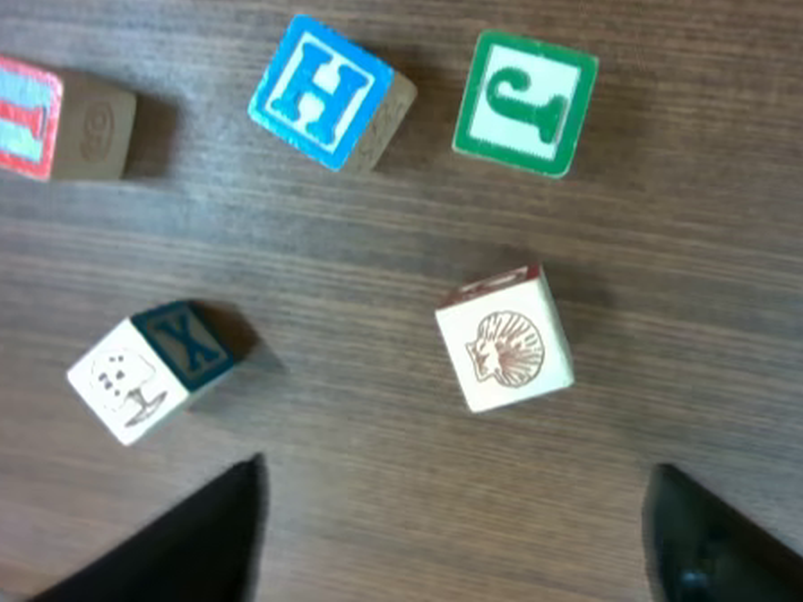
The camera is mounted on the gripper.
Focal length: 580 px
<question>Would the cat cube located at (158, 362) remain out of reach after the fingertips travel 7 centimetres straight toward it?</question>
<answer>yes</answer>
<question>Moving the green-faced cube located at (531, 76) horizontally to reach the cat cube located at (158, 362): right or left?</question>
<answer>left</answer>
<question>If you start at the green-faced cube located at (531, 76) and move toward the cat cube located at (158, 362) in the picture, do you go down or up?</question>
<answer>down</answer>
